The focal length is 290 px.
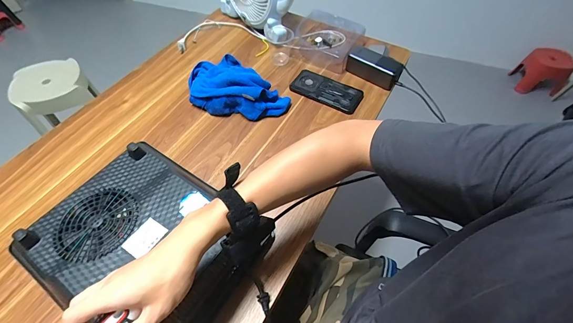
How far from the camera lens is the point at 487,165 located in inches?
10.71

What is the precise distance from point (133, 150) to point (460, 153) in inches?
20.38

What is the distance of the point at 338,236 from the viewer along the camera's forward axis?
794 millimetres

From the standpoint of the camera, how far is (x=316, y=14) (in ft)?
2.915

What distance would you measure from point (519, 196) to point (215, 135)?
53.2cm

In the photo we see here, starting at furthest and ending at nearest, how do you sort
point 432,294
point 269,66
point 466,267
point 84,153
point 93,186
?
point 269,66 > point 84,153 > point 93,186 > point 432,294 > point 466,267

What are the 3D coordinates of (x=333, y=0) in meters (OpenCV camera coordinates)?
(0.122, -0.418, 0.758)

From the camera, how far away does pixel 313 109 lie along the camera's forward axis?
68.5 centimetres

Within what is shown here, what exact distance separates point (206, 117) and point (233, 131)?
0.263 feet

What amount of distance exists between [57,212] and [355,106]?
2.035 ft

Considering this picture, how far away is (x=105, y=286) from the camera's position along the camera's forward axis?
0.294m

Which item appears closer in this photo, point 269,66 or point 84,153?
point 84,153

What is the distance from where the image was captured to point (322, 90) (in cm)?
70.7

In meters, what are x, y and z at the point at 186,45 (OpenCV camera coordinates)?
(-0.287, -0.334, 0.840)

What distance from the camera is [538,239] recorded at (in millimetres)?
228

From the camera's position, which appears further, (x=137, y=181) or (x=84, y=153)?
(x=84, y=153)

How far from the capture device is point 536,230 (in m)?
0.232

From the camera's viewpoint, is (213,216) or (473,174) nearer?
(473,174)

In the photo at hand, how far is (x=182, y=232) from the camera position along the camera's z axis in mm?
322

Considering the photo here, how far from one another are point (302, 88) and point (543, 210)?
1.822 ft

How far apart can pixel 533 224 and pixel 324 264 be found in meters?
0.434

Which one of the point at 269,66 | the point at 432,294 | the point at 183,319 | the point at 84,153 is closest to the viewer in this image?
the point at 432,294

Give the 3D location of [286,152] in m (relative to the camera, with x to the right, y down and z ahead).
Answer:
(0.000, -0.011, 0.360)
